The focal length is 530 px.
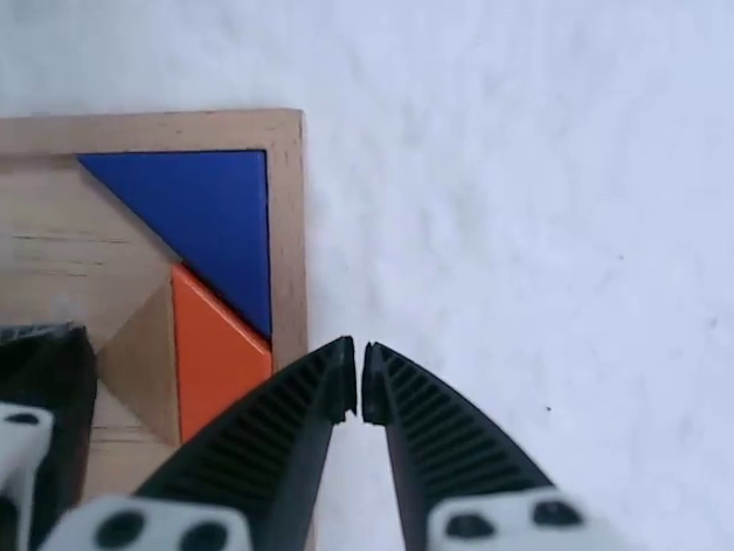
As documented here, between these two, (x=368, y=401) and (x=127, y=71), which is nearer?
(x=368, y=401)

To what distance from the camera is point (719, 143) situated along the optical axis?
0.461ft

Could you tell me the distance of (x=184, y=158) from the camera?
0.134 metres

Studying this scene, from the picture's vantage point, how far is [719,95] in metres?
0.139

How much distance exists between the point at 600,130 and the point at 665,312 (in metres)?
0.054

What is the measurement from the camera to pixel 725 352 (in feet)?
0.484

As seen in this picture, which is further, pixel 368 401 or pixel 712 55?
pixel 712 55

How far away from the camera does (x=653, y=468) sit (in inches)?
5.99

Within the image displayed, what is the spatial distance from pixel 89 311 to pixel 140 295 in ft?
0.050

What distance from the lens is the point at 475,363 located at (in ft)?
0.489

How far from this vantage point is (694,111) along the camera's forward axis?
140mm

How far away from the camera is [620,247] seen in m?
0.144

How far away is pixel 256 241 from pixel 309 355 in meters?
0.035

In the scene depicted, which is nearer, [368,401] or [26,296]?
[368,401]

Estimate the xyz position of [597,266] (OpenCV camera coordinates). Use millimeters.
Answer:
(64, -3, 145)

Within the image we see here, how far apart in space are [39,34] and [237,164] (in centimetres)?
6.4

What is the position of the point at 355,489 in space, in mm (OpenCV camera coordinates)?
(-3, 62, 154)

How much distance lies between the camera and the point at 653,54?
0.138 meters

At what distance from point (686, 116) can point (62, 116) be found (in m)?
0.163

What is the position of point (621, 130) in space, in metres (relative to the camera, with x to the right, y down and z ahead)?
(0.068, -0.039, 0.141)

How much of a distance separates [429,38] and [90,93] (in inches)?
3.56
